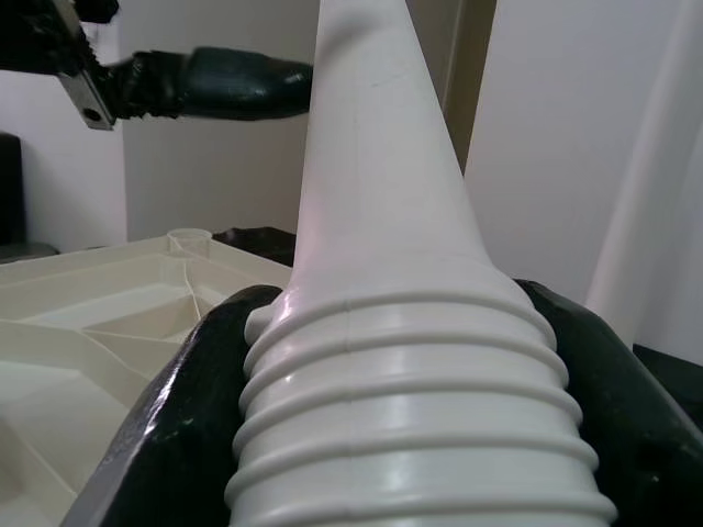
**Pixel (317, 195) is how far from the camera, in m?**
0.081 m.

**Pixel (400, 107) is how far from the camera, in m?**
0.094 m.

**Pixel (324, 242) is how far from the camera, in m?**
0.072 m.

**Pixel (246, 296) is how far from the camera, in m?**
0.078 m.

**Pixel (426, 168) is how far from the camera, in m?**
0.081 m.

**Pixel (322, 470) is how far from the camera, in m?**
0.053 m.

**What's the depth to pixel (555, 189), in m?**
0.484 m.

